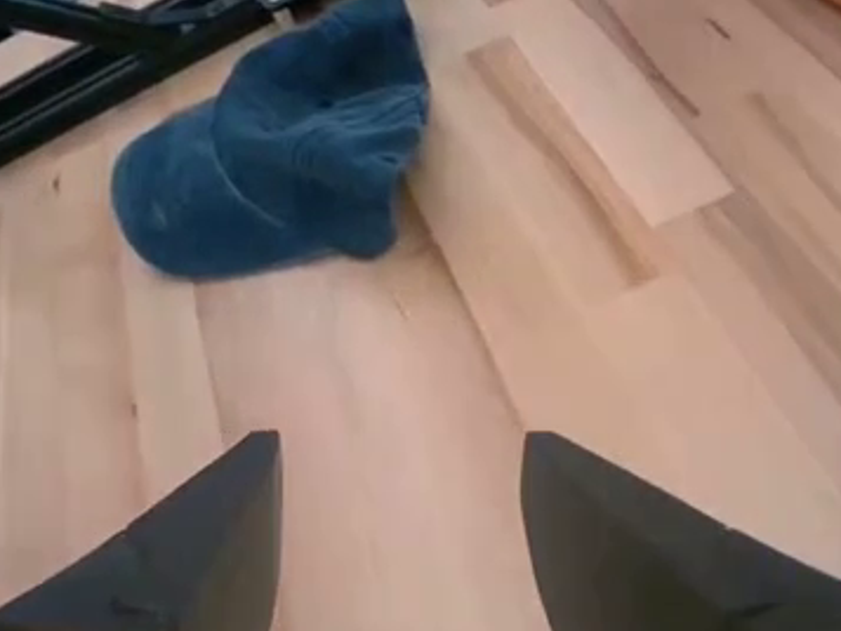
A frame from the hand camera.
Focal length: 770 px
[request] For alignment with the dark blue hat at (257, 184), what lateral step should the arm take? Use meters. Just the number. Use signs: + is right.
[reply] -0.055
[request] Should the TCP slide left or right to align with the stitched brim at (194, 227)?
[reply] left
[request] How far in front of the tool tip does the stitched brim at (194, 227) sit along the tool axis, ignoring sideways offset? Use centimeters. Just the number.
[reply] 32.9
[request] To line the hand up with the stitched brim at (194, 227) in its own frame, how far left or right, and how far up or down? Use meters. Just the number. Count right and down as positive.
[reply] -0.093, 0.039
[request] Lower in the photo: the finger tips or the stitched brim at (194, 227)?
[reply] the finger tips
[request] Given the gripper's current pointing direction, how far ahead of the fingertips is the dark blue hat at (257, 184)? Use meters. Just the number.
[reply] 0.316
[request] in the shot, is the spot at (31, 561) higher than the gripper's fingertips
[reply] no
